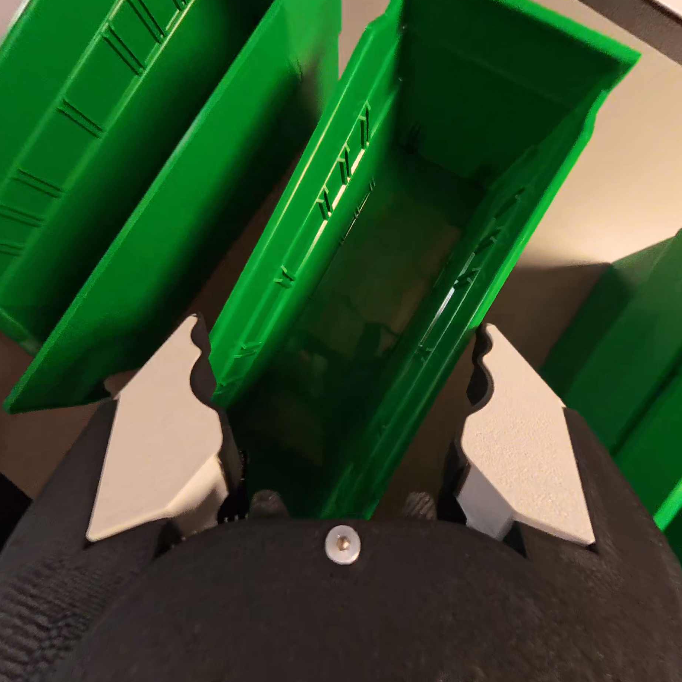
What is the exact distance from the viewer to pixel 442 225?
0.725 feet

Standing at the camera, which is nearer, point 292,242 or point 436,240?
point 292,242

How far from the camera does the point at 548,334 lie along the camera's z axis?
218 mm

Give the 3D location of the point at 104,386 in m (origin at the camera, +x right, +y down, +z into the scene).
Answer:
(-0.167, 0.032, 0.213)

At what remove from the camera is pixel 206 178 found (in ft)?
0.527

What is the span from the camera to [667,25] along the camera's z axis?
20.3 cm

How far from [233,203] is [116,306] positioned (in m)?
0.095

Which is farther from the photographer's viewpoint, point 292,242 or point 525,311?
point 525,311

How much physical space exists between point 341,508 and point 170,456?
104 mm

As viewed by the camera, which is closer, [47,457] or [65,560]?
[65,560]

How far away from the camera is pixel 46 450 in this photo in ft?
0.852

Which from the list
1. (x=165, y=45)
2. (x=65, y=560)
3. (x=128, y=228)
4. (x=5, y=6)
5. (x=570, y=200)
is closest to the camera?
(x=65, y=560)

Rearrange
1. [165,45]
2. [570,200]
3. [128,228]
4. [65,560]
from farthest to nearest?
[570,200]
[165,45]
[128,228]
[65,560]

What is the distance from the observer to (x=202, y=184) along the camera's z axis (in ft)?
0.529

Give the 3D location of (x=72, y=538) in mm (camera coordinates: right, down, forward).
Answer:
(-48, 35, 55)

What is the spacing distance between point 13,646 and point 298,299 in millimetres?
172

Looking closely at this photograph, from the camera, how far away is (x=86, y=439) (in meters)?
0.072

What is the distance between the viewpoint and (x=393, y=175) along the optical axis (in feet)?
0.732

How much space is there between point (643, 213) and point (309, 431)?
290mm

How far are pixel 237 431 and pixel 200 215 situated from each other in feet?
0.522

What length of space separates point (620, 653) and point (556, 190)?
0.138 m

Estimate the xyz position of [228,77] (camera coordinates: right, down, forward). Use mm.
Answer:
(-49, -116, 131)

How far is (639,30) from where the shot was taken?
8.07 inches
